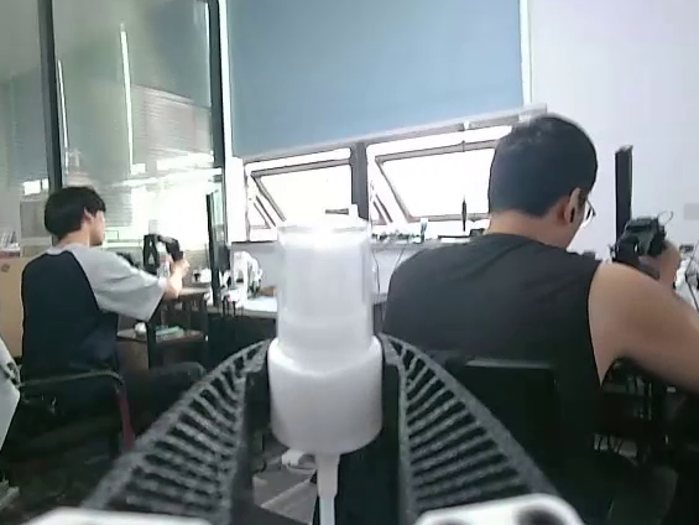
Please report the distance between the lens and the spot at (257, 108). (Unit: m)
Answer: 3.18 m
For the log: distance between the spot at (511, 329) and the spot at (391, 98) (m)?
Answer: 1.96 m
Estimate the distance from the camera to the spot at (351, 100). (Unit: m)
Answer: 2.72 m
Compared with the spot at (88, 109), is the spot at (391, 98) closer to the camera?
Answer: yes
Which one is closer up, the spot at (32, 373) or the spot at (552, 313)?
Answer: the spot at (552, 313)
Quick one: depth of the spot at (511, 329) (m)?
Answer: 0.79 m
